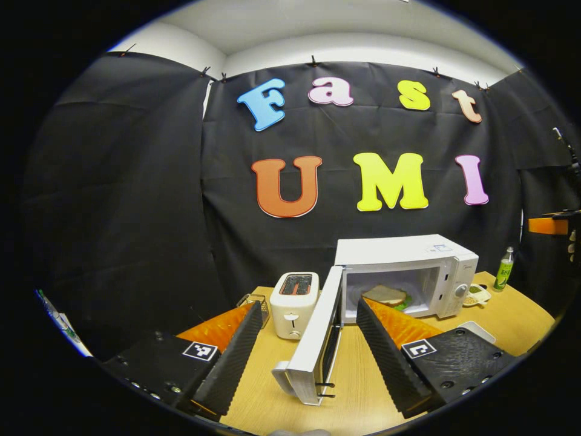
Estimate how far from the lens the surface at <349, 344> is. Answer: 15.3in
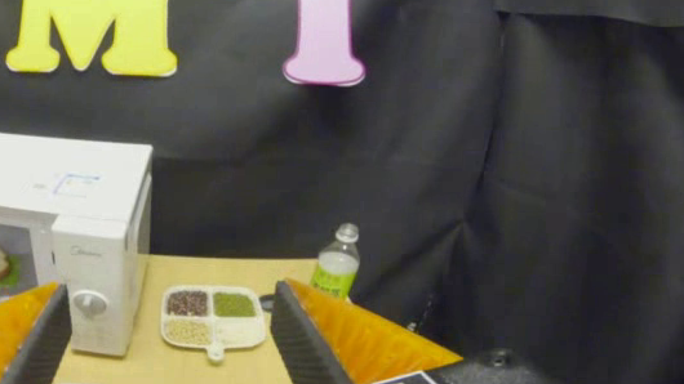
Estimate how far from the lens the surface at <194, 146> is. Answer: 30.8in
